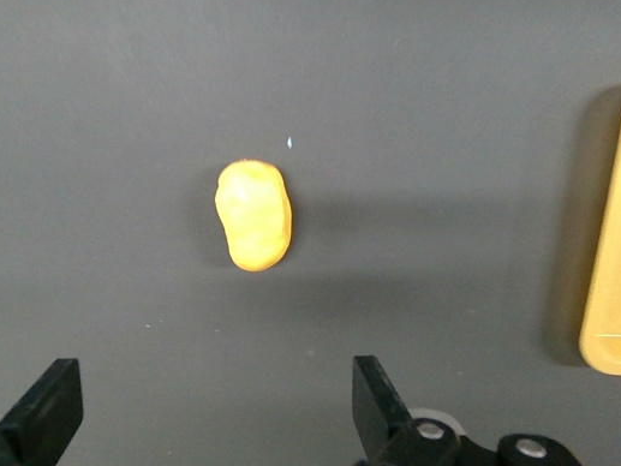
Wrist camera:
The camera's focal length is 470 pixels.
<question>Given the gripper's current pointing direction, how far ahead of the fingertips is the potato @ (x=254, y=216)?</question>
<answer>Approx. 216 mm.</answer>
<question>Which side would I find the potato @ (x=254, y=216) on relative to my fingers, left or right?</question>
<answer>Confirmed: right.</answer>
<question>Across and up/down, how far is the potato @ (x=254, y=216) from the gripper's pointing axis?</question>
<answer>The gripper should go 15 mm to the right and 39 mm up.</answer>
